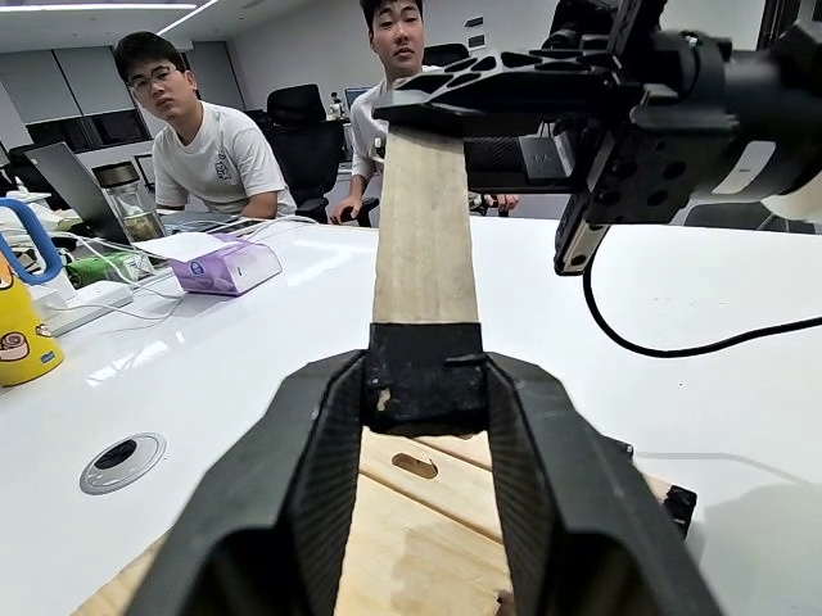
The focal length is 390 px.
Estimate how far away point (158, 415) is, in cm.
34.5
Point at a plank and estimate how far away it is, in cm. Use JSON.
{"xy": [424, 288], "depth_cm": 10.8}
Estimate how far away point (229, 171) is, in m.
1.386
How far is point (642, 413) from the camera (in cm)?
26.6
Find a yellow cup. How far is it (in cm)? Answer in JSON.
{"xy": [30, 352], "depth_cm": 43.5}
